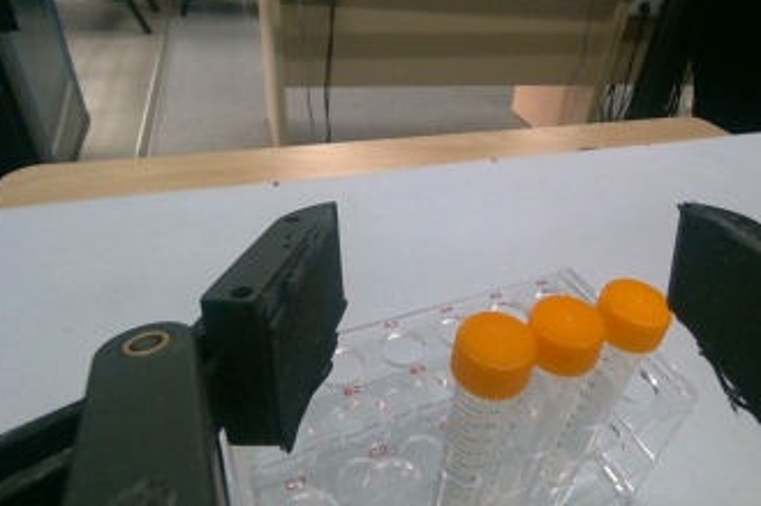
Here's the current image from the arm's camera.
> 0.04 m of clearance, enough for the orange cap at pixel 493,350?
Yes
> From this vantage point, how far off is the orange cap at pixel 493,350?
12.3 cm
